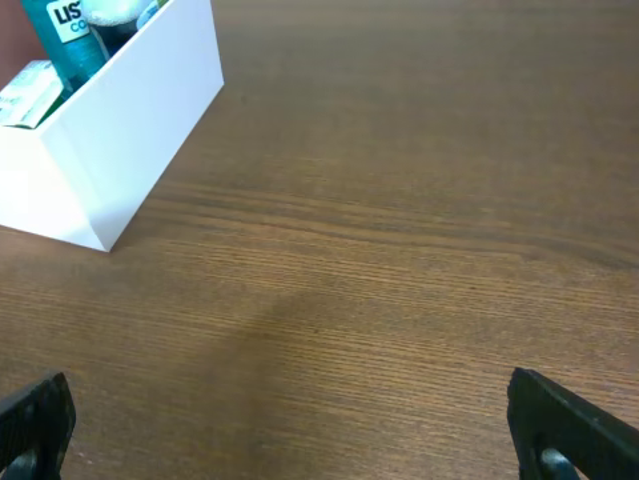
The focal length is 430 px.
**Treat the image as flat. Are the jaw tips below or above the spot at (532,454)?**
above

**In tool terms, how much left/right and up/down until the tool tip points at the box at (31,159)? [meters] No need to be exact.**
left: 0.13 meters / up: 0.02 meters

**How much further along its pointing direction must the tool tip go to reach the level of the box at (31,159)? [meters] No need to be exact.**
roughly 0.14 meters

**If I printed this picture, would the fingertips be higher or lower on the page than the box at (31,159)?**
lower

